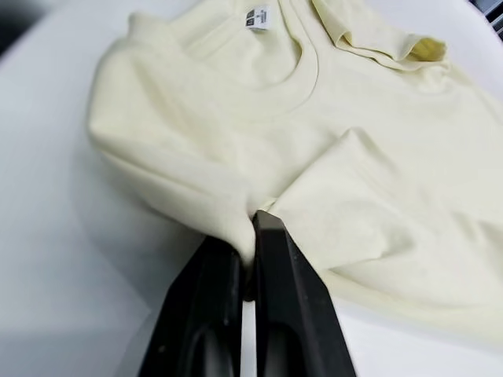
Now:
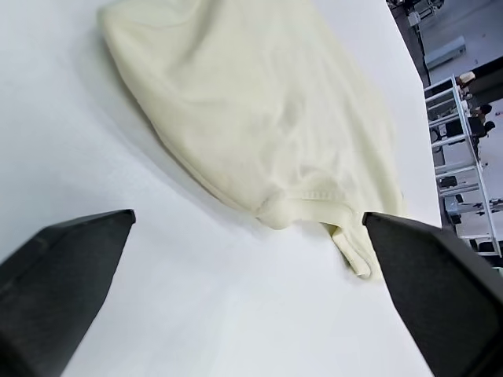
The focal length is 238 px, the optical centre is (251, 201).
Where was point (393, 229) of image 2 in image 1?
on the gripper
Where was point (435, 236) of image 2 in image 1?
on the gripper
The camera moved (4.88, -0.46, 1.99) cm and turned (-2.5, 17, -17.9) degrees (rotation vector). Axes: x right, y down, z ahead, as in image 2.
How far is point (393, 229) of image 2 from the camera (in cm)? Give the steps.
In image 1: it moves with the camera, so can't triangulate
Depth ≈ 8.2 cm
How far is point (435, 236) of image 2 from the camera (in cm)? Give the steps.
In image 1: it moves with the camera, so can't triangulate
Depth ≈ 6.3 cm
